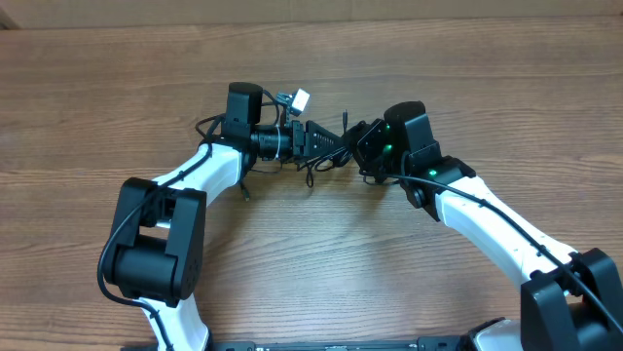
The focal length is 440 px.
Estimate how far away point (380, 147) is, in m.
0.73
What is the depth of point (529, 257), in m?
0.46
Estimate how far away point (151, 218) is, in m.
0.53
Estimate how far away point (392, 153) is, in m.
0.71
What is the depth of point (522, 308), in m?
0.45
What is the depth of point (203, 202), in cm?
49.8
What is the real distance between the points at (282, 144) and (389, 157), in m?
0.19
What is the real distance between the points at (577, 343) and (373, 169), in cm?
40.7
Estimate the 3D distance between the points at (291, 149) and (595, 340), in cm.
50.2
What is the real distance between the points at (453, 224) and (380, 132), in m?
0.23
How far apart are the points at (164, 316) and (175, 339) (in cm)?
7.5
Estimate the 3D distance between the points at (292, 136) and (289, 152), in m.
0.03
